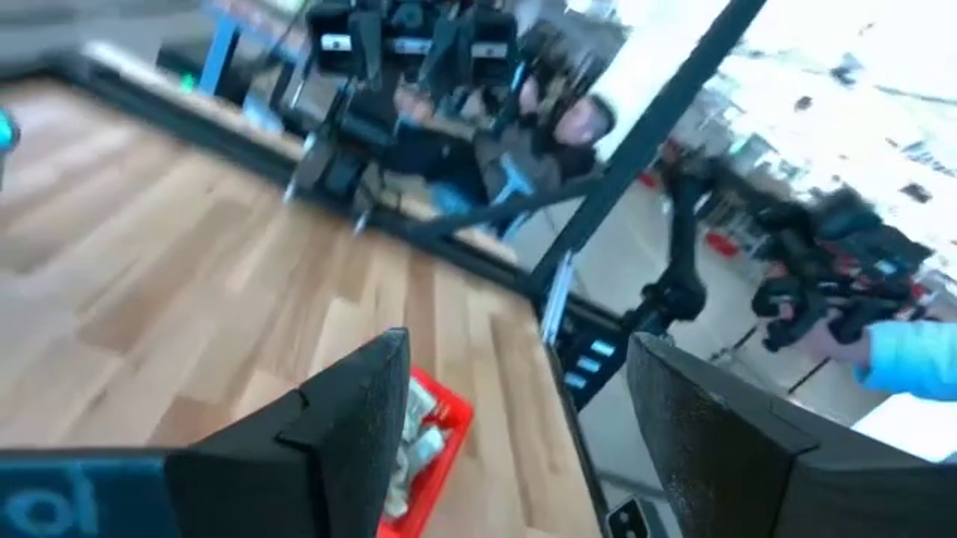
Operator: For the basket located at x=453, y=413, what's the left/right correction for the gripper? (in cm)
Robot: About 3.6 cm left.
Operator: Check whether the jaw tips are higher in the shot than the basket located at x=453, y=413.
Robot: Yes.
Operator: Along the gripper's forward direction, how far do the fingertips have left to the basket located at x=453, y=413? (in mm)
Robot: Approx. 267 mm.
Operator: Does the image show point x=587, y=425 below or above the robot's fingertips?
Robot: Point x=587, y=425 appears below the robot's fingertips in the image.
